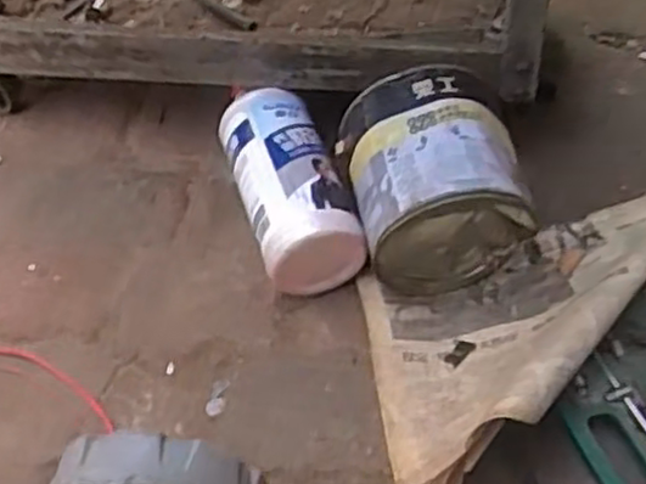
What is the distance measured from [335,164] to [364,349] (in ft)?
0.591

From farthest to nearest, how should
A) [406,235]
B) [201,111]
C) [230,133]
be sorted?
[201,111], [230,133], [406,235]

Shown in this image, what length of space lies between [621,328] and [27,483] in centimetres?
53.1

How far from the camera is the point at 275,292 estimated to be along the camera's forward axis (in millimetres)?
808

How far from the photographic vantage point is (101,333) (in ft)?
2.621

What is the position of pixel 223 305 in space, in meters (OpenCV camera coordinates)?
(-0.095, 0.061, 0.805)

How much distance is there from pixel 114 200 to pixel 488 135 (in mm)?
410

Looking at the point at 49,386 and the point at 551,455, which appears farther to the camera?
the point at 49,386

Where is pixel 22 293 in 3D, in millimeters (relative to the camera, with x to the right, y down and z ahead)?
(-291, 50, 826)

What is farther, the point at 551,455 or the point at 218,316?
the point at 218,316

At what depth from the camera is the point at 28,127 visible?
980 mm

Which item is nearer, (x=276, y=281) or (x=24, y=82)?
(x=276, y=281)

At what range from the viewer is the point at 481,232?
2.548 feet

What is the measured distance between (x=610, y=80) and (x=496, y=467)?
1.726ft

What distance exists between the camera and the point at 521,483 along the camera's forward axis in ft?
2.190

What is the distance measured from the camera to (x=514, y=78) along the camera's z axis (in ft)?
2.636

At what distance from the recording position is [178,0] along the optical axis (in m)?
0.965

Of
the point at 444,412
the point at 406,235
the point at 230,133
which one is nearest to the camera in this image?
the point at 444,412

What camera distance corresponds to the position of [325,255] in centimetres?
76.8

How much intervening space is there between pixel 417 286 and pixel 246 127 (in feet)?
0.764

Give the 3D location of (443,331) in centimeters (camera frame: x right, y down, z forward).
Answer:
(10.9, 8.1, 75.6)

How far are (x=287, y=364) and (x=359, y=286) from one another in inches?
4.05

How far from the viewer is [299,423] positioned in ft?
2.346
